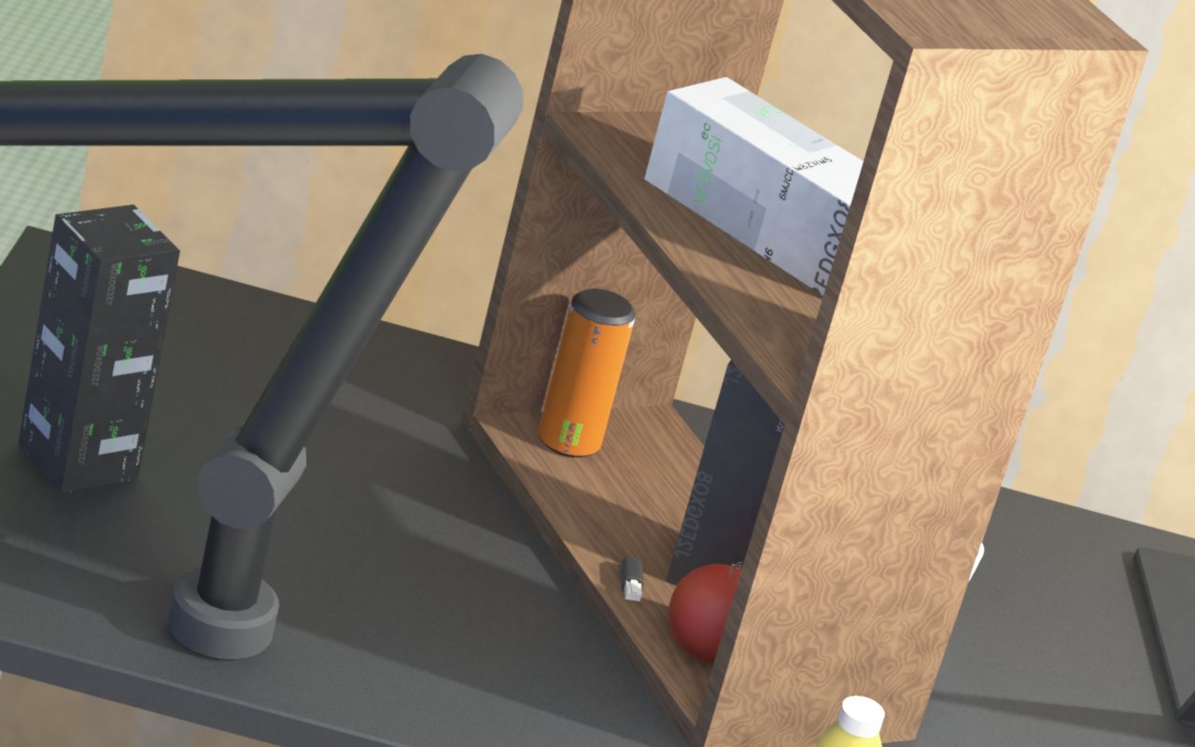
At what distance from the camera does the box at pixel (755, 176) appear in meters? Number only.
Answer: 2.44
i need the depth for the can at pixel (586, 373)
In meters, please. Number only.
Answer: 2.65
In this picture, how far from the camera is the point at (789, 702) in meters? Number only.
Answer: 2.41
Depth to the plug at pixel (631, 578), please. In meters, please. Number only.
Answer: 2.54
